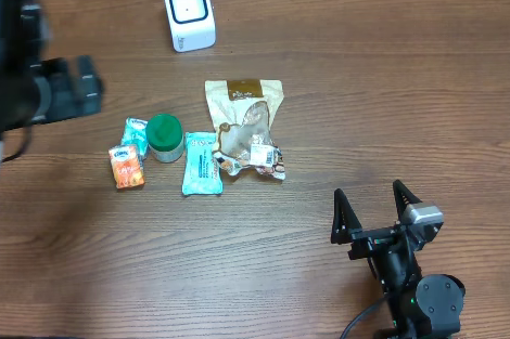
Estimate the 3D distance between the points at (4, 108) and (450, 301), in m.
0.533
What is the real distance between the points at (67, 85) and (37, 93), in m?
0.055
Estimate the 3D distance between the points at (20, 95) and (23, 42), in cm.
6.3
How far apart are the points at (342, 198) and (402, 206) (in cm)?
10.7
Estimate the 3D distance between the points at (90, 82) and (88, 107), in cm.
2.9
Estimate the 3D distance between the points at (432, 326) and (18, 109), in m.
0.512
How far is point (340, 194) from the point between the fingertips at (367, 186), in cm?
5.3
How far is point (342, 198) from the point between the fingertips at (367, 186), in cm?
5.6
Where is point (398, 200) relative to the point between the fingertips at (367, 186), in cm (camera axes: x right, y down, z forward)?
5.1, 2.2, 0.9
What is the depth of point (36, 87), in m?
0.501
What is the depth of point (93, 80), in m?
0.569
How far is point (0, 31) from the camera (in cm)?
43.6
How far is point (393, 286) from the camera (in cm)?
68.3
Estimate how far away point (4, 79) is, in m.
0.399
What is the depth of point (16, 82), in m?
0.423
